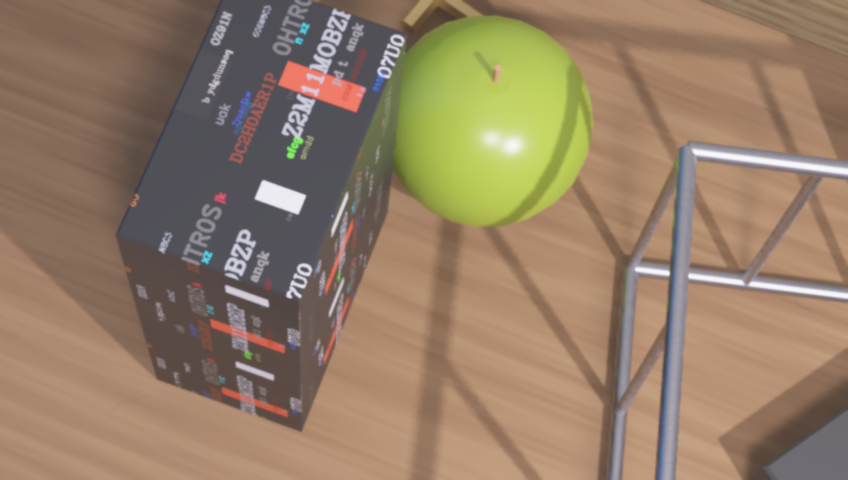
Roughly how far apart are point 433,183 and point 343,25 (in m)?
0.115

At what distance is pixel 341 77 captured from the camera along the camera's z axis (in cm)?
58.3

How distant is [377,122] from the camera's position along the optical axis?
596 mm

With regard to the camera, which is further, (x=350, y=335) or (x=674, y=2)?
(x=674, y=2)

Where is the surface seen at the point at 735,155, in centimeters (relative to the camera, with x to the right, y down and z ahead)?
(10.4, -2.8, 61.9)

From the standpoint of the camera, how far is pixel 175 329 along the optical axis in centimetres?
63.5

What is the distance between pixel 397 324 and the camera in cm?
72.4

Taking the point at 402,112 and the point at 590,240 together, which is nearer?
the point at 402,112

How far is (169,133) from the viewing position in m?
0.573

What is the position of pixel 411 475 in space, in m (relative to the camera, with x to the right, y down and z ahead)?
(-0.005, 0.090, 0.704)

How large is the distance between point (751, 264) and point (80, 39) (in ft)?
0.941

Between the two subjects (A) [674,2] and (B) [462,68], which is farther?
(A) [674,2]

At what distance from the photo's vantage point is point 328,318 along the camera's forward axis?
2.158 feet

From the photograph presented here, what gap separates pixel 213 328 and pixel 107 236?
12.9cm

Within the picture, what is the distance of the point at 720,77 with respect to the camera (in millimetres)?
770

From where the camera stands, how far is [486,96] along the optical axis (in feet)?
2.224

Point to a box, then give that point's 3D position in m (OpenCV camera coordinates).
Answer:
(264, 202), at (-0.049, -0.012, 0.567)

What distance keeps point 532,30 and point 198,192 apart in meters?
0.186
